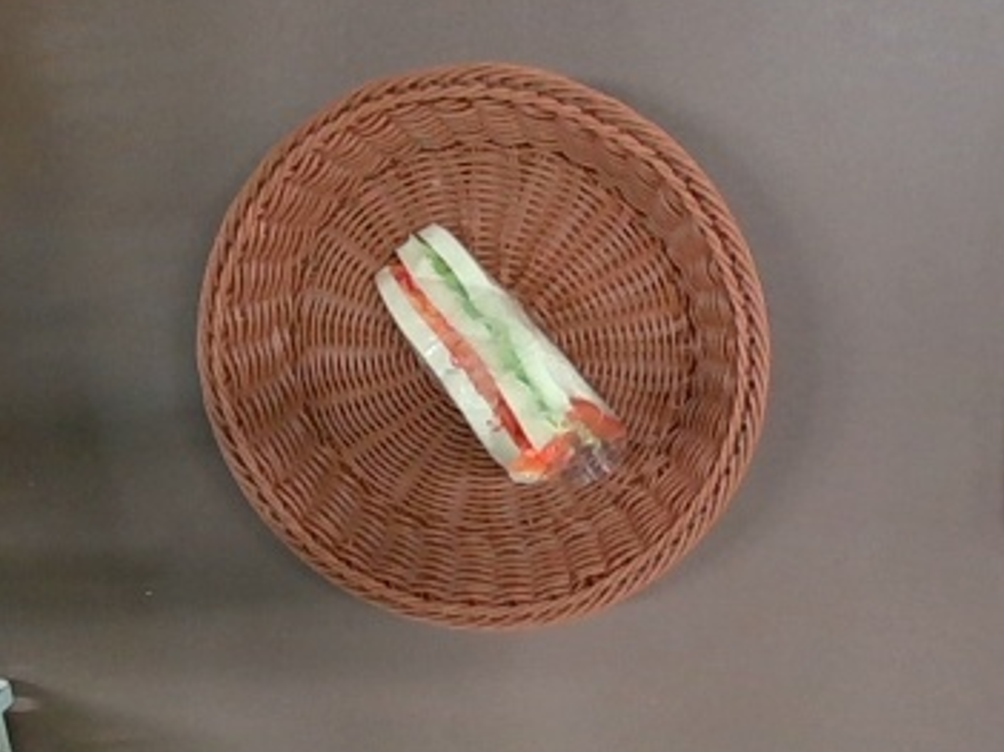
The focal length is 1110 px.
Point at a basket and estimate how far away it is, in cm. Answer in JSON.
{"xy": [582, 207], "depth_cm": 58.2}
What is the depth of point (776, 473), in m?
0.635
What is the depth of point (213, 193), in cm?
60.5
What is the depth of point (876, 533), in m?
0.642
